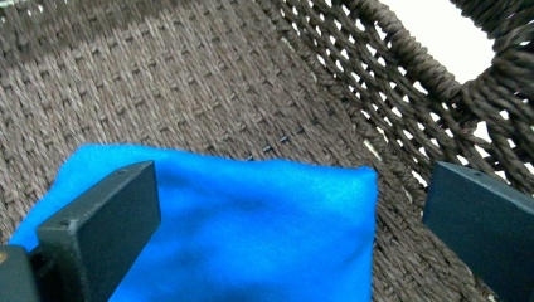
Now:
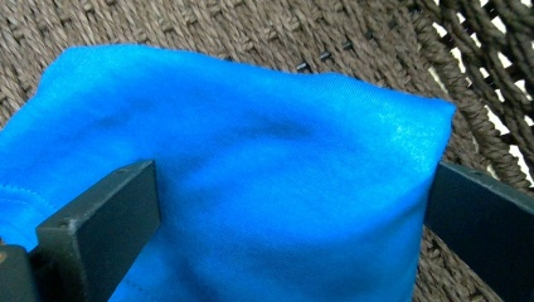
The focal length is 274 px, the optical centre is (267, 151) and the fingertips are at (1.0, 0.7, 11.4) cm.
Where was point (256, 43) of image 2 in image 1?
[230, 134]
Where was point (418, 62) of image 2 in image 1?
[354, 138]
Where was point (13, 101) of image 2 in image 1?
[39, 193]
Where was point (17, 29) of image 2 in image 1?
[47, 137]
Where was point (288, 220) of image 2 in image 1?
[254, 271]
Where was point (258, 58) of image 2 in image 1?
[233, 145]
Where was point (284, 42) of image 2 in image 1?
[251, 131]
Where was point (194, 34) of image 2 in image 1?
[183, 131]
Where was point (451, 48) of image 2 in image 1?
[375, 126]
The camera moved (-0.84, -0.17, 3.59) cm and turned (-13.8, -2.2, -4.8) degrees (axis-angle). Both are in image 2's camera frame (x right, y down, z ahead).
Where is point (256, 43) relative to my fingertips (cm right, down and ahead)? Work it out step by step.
In image 1: (230, 134)
Lens distortion: small
With the camera's turn undone = (230, 134) rotated by (13.8, 2.2, 4.8) degrees = (244, 63)
Parallax in y = 63 - 43 = 20 px
Pixels from centre = 63 - 151 = -88 px
Depth = (focal length * move down - pixels from centre * move ahead) / parallax = (274 * (-0.17) - (-88) * 3.59) / 20 = (-46.58 - (-315.92)) / 20 = 269.34 / 20 = 13.5 cm
Right of the camera = (x - centre x) * depth / focal length = (256 - 267) * 13.5 / 274 = -0.5 cm
Down from the camera = (y - centre y) * depth / focal length = (43 - 151) * 13.5 / 274 = -5.3 cm
Offset = (right, down, depth) - fingertips = (-0.5, -5.3, 13.5) - (1.0, 0.7, 11.4) = (-1.5, -6.0, 2.1) cm
Between the fingers? no
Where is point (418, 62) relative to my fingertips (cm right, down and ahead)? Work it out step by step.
In image 1: (354, 138)
Lens distortion: small
With the camera's turn undone = (354, 138) rotated by (13.8, 2.2, 4.8) degrees = (373, 78)
Parallax in x = 373 - 418 = -45 px
Pixels from centre = 373 - 267 = 106 px
Depth = (focal length * move right - pixels from centre * move ahead) / parallax = (274 * (-0.84) - 106 * 3.59) / (-45) = (-230.16 - 380.54) / (-45) = -610.7 / (-45) = 13.6 cm
Right of the camera = (x - centre x) * depth / focal length = (418 - 267) * 13.6 / 274 = 7.5 cm
Down from the camera = (y - centre y) * depth / focal length = (62 - 151) * 13.6 / 274 = -4.4 cm
Offset = (right, down, depth) - fingertips = (7.5, -4.4, 13.6) - (1.0, 0.7, 11.4) = (6.5, -5.1, 2.2) cm
Between the fingers? no
